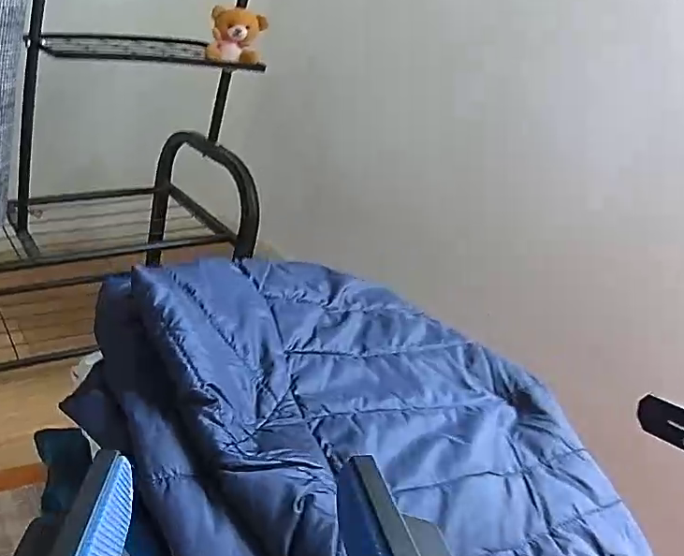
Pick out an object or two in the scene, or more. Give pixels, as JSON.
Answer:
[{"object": "navy quilted puffer jacket", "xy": [358, 405]}]

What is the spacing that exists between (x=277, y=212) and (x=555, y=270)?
661 millimetres

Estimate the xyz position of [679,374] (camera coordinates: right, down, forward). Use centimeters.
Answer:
(50.9, 12.6, 73.8)

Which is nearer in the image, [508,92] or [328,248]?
[508,92]

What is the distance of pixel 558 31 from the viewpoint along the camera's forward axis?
799 mm

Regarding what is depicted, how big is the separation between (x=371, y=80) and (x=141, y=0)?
18.20 inches

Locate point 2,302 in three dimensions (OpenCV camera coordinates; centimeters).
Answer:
(-66.8, 3.9, 99.7)

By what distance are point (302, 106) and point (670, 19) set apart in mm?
764

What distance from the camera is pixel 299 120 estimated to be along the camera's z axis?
1.198 metres

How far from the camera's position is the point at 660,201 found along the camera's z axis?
2.428 feet

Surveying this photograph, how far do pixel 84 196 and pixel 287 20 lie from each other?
0.577 meters

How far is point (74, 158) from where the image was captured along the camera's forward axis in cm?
101.6

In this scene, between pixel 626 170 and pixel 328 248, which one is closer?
pixel 626 170

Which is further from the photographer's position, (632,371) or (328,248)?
(328,248)

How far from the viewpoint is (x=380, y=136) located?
1.071 m

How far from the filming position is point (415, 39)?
38.38 inches

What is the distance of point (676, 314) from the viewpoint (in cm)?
73.7

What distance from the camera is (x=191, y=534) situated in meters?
0.192
